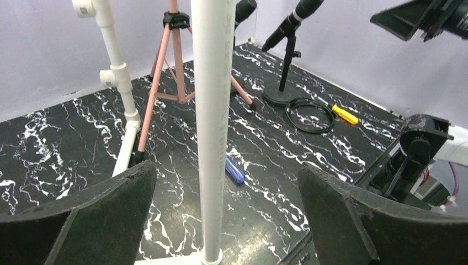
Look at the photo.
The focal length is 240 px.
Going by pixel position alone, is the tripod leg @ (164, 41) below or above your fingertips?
In the image, the tripod leg @ (164, 41) is above the fingertips.
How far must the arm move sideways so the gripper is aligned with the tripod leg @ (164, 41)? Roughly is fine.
14 centimetres left, roughly.
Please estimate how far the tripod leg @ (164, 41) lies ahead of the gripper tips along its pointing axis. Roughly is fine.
About 40 centimetres, forward only.
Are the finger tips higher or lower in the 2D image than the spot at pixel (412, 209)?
In the 2D image, the finger tips appear higher than the spot at pixel (412, 209).
